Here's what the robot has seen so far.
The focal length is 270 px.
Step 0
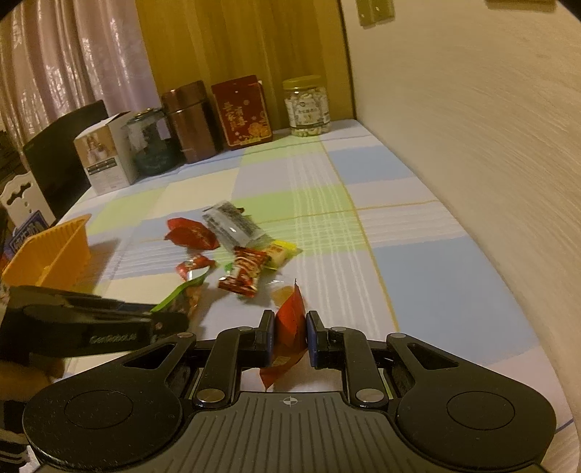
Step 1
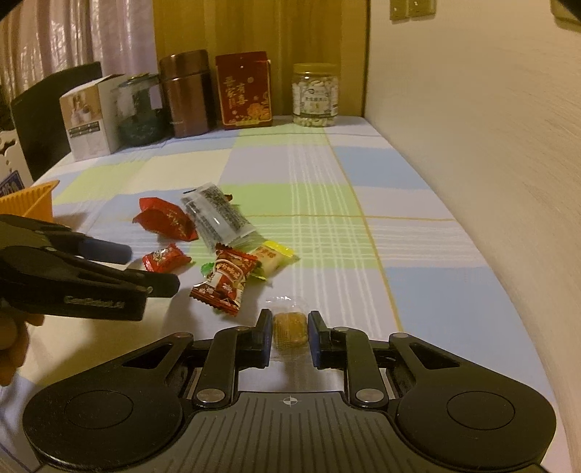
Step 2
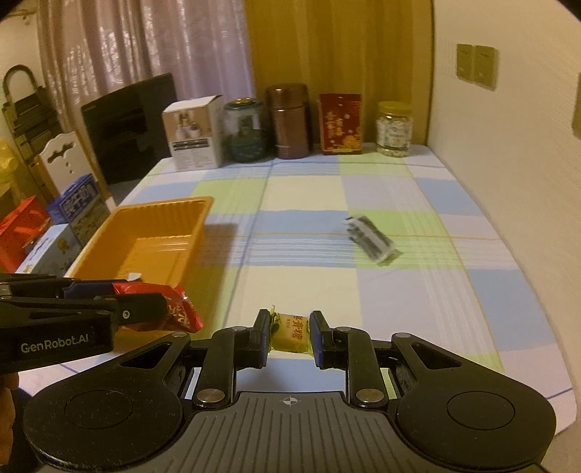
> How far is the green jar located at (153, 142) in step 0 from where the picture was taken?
0.57 m or so.
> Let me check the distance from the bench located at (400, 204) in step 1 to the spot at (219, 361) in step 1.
Around 0.29 m, point to point.
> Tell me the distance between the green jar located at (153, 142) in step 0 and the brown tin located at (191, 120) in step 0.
Around 0.11 m, point to point.
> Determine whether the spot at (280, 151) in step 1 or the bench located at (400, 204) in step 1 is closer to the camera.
The bench located at (400, 204) in step 1 is in front.
